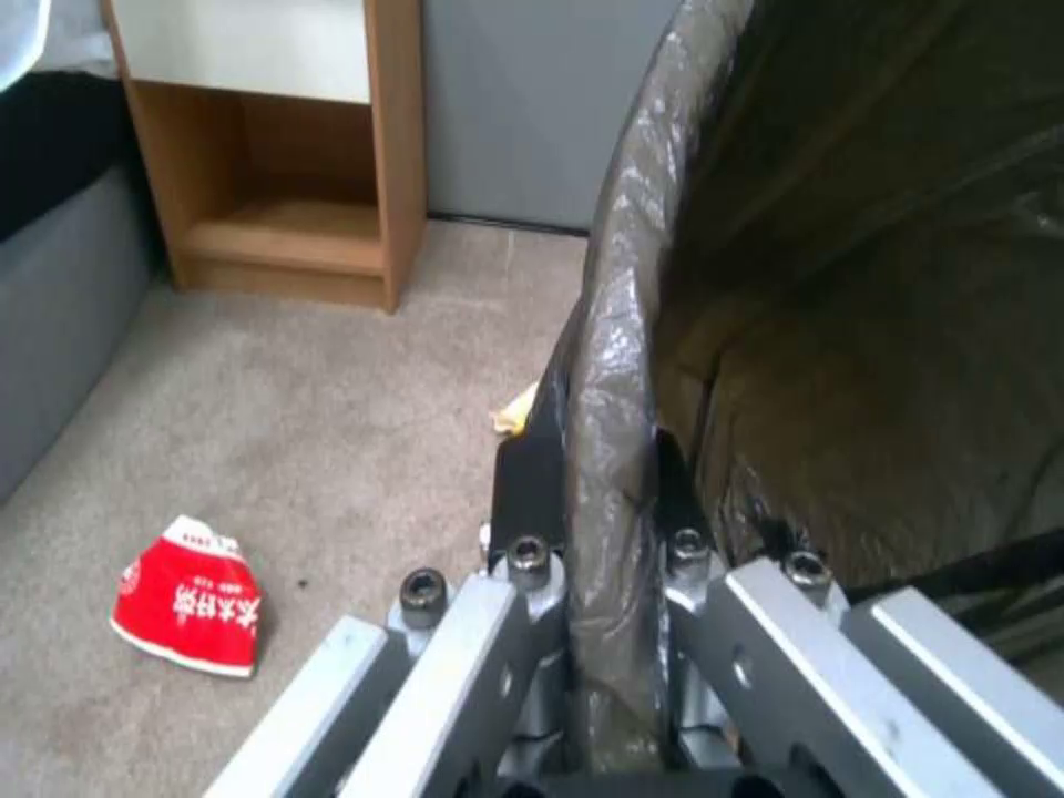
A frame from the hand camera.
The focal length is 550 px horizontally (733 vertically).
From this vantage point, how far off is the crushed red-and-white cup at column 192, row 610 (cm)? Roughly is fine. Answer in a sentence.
The crushed red-and-white cup at column 192, row 610 has a depth from the camera of 55 cm.

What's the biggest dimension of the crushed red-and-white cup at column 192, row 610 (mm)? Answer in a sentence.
The span of the crushed red-and-white cup at column 192, row 610 along its longest direction is 152 mm.

